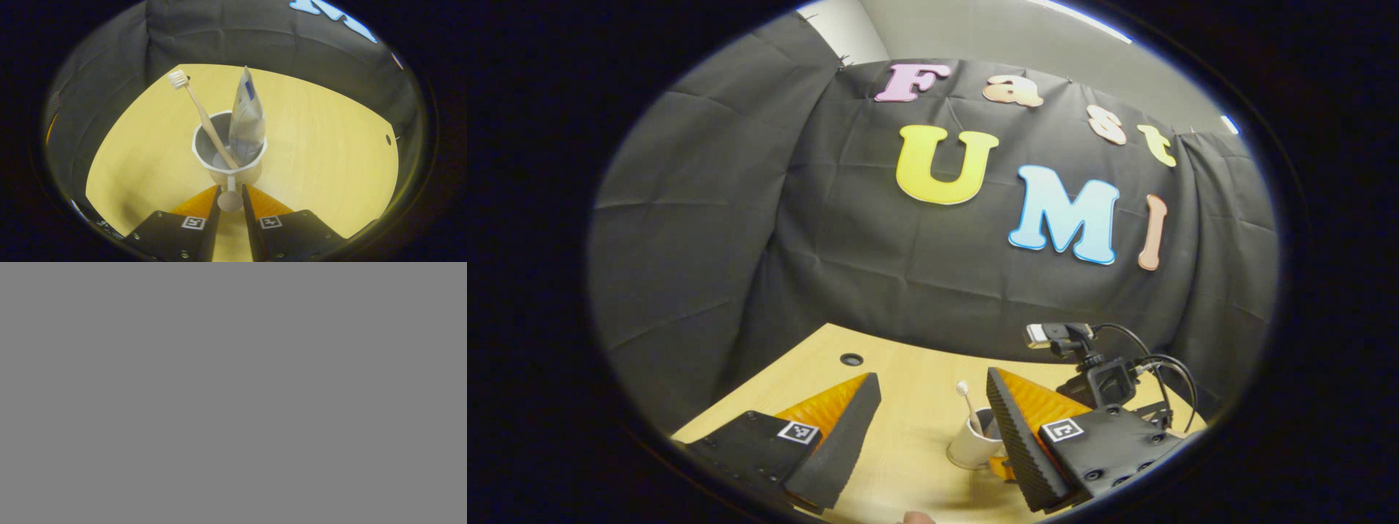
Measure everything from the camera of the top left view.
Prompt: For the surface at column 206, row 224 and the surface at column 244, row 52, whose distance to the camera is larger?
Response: The surface at column 244, row 52

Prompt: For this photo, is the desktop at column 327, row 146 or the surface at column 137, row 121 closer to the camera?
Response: The desktop at column 327, row 146

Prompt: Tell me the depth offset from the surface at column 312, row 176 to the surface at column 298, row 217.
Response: -11.5cm

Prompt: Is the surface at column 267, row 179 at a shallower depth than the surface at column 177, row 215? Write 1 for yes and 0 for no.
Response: 0

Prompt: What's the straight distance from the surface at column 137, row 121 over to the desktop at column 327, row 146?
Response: 46.3cm

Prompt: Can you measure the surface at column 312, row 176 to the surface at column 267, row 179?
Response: 8.4cm

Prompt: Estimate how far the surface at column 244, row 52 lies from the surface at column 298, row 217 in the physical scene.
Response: 54.2cm

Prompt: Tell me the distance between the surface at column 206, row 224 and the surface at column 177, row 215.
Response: 2.4cm

